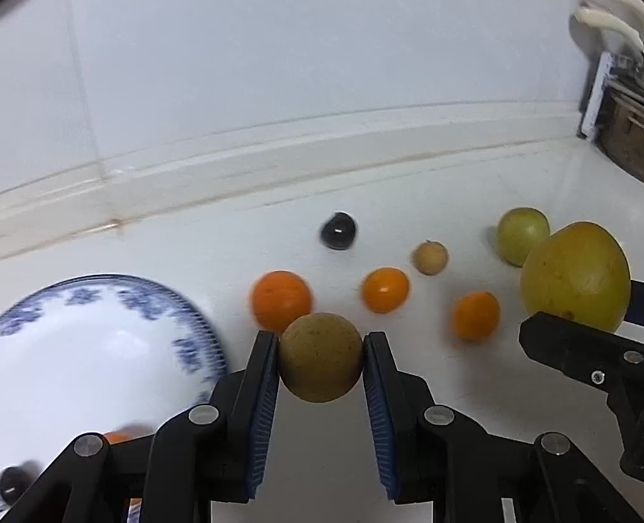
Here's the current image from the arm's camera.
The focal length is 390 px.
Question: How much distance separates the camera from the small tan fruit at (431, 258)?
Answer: Approx. 0.283 m

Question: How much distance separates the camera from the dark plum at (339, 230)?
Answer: Approx. 0.303 m

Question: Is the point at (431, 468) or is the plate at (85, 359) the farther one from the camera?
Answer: The plate at (85, 359)

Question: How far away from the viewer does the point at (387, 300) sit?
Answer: Approx. 0.253 m

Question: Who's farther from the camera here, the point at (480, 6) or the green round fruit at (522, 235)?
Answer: The point at (480, 6)

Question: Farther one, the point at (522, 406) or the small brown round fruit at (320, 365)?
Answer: The point at (522, 406)

